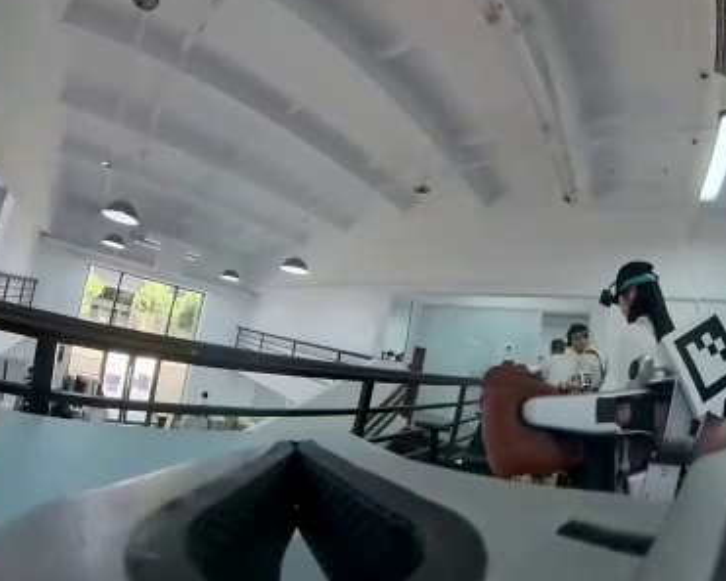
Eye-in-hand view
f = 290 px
What distance is there between the point at (267, 83) and the cloth seen at (515, 423)? Answer in a sentence.

The Euclidean distance from the point at (267, 83) to the cloth seen at (515, 423) measures 3.7 m.

How far is the point at (361, 233) from me, looking through this camera? Answer in a sentence.

Along the camera's viewing axis, the point at (361, 233) is 5.6 m out.

closer to camera: the point at (253, 308) or the cloth seen at (515, 423)? Answer in a sentence.

Of the point at (253, 308) and the cloth seen at (515, 423), nearest the camera position is the cloth seen at (515, 423).

Does the point at (376, 233) appear closer to the camera than the point at (267, 83) in this picture? True or false?

False.

